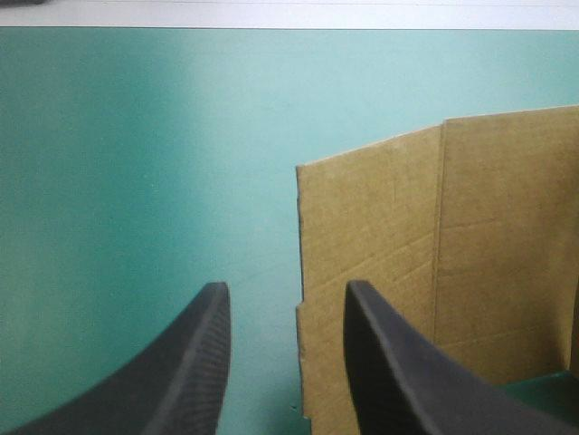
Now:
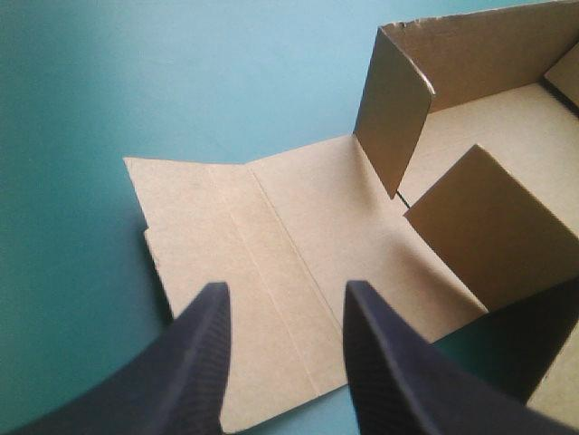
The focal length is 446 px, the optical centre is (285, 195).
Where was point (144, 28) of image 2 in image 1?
[254, 70]
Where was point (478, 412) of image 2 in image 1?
on the gripper
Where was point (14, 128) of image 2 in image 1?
[144, 151]
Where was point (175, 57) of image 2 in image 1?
[281, 96]
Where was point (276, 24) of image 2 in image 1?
[373, 69]
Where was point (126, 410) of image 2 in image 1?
on the gripper
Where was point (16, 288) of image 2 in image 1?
[142, 289]
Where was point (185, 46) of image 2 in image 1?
[289, 87]
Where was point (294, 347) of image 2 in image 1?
hidden
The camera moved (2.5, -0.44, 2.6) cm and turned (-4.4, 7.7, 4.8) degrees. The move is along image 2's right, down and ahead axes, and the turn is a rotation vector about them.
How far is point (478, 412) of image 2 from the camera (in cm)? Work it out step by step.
In image 1: it moves with the camera, so can't triangulate
Depth ≈ 6.3 cm
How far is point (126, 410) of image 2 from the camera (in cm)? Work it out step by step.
In image 1: it moves with the camera, so can't triangulate
Depth ≈ 6.4 cm
